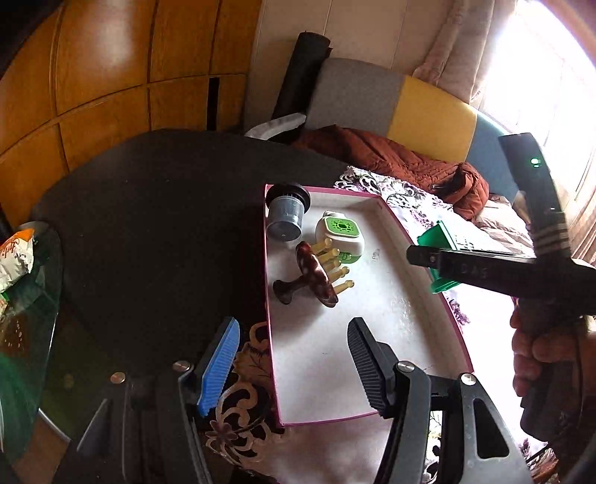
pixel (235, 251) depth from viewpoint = 26.0cm
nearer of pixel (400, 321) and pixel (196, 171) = pixel (400, 321)
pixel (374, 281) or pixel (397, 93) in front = pixel (374, 281)
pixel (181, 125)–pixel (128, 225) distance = 84.6cm
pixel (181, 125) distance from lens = 82.9cm
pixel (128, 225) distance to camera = 26.5cm
